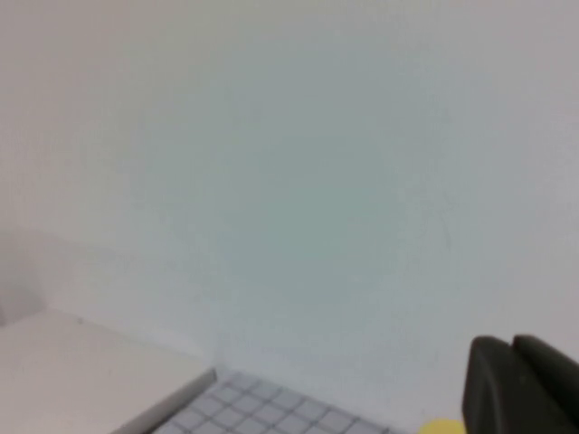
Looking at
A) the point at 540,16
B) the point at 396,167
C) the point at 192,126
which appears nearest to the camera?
the point at 540,16

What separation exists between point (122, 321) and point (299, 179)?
485 millimetres

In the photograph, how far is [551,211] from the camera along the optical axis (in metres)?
0.464

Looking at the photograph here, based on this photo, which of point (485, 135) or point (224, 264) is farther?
point (224, 264)

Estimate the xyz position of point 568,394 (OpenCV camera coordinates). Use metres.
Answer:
(0.046, 0.028, 0.089)

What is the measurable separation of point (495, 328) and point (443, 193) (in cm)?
14.1

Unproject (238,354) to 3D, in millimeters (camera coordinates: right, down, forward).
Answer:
(-62, 187, 778)

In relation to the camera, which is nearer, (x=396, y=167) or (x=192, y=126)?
(x=396, y=167)

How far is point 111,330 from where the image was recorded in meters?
0.975

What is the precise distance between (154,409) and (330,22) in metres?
0.557

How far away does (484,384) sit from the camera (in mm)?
99

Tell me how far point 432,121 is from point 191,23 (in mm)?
318

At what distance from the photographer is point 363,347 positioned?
2.087 feet

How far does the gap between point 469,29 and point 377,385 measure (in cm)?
39.7

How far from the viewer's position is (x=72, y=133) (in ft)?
2.823

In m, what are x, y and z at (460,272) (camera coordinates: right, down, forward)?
(0.173, 0.048, 0.533)

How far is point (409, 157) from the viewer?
532mm

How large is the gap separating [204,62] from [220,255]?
0.251 metres

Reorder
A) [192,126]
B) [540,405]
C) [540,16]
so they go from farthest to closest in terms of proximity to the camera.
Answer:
[192,126], [540,16], [540,405]

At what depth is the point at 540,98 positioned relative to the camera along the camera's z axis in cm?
44.8

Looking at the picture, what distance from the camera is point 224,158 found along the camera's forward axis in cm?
67.9

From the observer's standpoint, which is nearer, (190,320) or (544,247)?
(544,247)

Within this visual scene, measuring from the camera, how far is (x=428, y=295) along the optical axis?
1.850 ft
